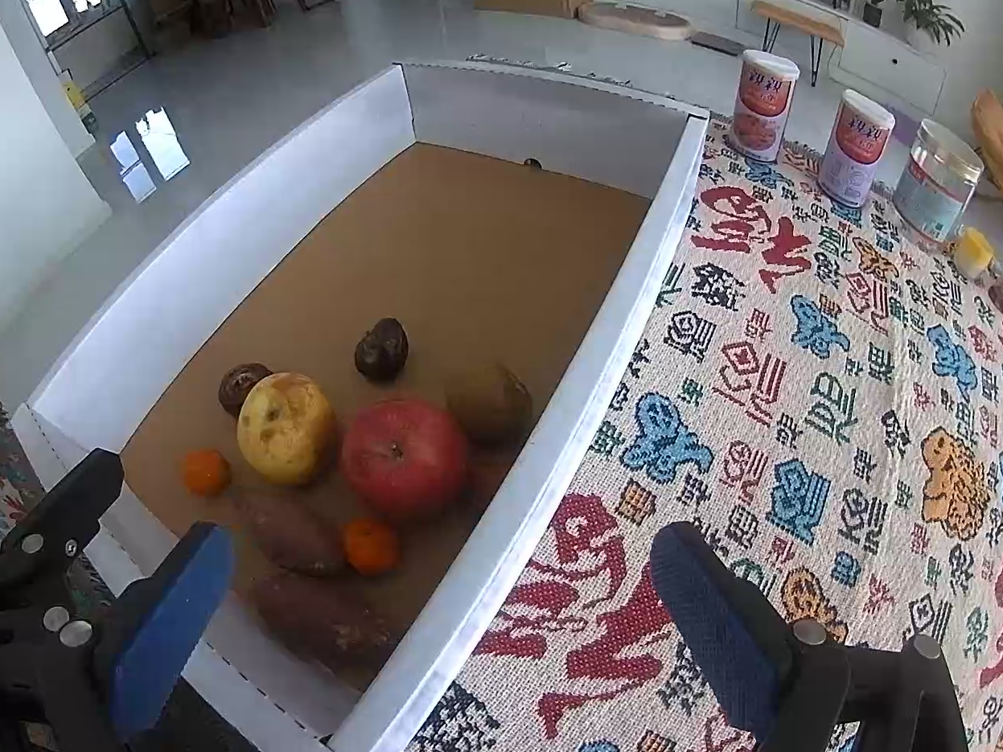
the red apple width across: 6.5 cm.
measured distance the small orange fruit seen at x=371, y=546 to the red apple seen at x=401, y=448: 5.8 cm.
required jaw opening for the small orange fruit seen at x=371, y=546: 3.0 cm.
